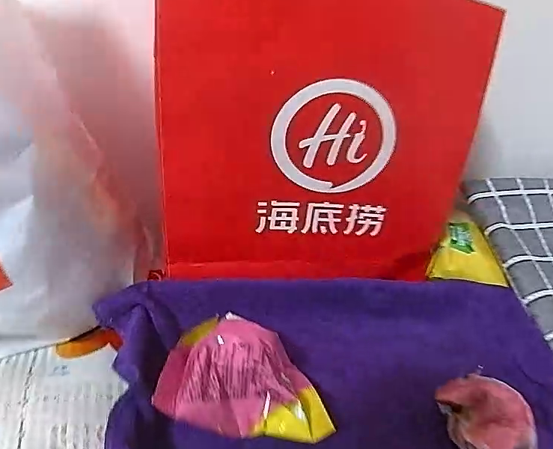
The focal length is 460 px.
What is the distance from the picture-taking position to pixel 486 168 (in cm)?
48.1

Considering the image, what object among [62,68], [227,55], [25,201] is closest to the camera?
[25,201]

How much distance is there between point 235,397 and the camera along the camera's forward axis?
0.250 meters

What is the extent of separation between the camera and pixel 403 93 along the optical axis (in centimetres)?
29.4

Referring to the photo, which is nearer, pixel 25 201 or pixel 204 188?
pixel 25 201

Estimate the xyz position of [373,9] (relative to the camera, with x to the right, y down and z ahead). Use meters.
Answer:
(0.059, -0.137, 0.260)

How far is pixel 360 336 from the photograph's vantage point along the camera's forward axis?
1.172ft

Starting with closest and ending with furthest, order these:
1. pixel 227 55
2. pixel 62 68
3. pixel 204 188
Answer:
pixel 227 55, pixel 204 188, pixel 62 68

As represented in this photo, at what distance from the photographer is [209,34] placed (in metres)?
0.251

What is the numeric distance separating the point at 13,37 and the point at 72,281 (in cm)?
16.9

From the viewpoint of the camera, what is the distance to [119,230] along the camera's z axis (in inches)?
12.91

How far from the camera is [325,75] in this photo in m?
0.279

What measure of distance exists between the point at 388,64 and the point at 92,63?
22.4 centimetres

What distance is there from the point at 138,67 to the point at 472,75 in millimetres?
251

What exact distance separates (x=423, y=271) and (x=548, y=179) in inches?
8.84

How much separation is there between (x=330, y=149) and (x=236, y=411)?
7.05 inches

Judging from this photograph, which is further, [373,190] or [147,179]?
[147,179]

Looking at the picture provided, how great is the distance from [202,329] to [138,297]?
0.063 m

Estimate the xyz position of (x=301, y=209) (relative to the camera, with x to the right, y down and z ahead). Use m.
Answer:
(0.018, -0.011, 0.333)

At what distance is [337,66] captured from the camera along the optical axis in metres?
0.277

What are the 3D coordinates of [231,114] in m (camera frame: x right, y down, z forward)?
(-0.027, -0.070, 0.282)

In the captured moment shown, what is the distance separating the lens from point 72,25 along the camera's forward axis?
318mm
